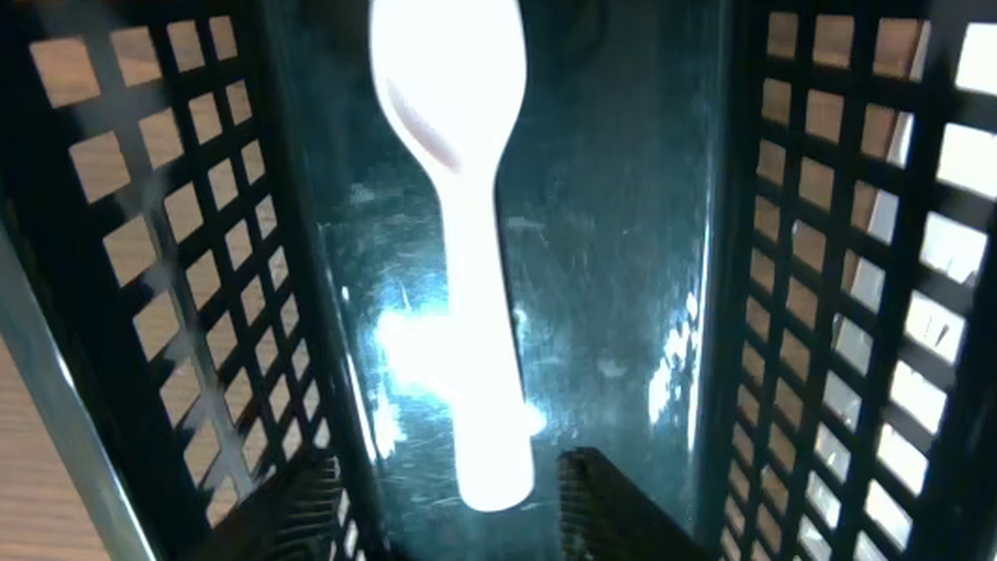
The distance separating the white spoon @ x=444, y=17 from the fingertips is 3.6 inches.
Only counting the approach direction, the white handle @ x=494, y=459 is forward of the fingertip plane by 2.7 inches.
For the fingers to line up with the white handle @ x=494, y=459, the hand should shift 0.7 inches to the right.
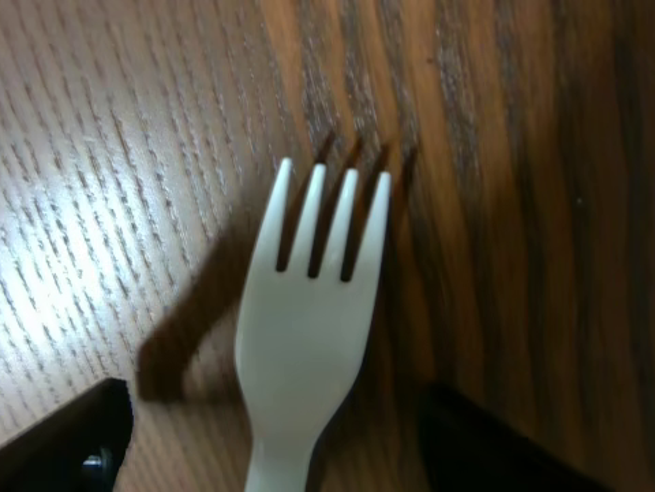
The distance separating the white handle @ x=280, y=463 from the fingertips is 0.6 inches.
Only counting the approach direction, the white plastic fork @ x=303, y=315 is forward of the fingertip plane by 0.2 inches.
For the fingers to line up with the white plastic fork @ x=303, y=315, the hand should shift 0.3 inches to the right.
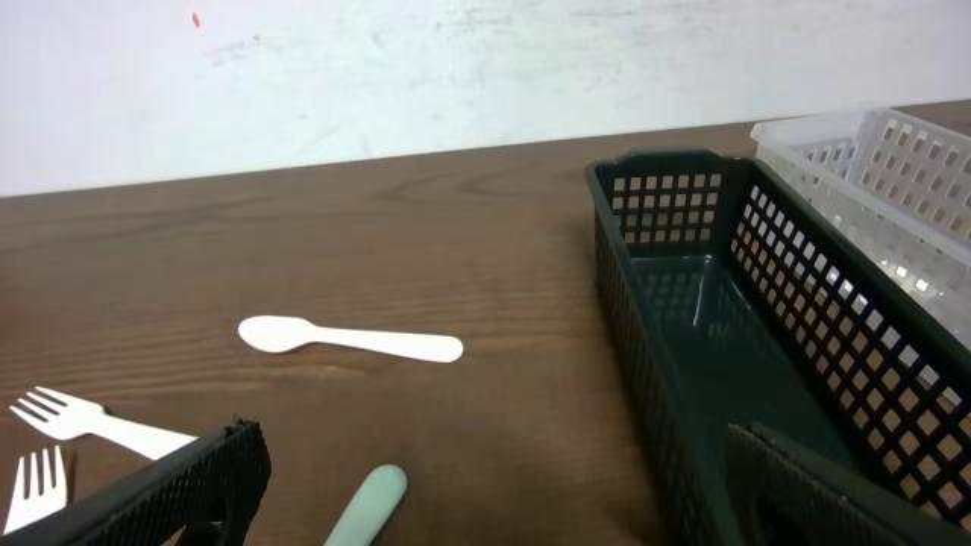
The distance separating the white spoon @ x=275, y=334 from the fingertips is 11.9 inches.
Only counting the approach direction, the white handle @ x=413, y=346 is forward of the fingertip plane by 8.3 inches.
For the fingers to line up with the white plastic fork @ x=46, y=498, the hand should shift 9.3 inches to the left.
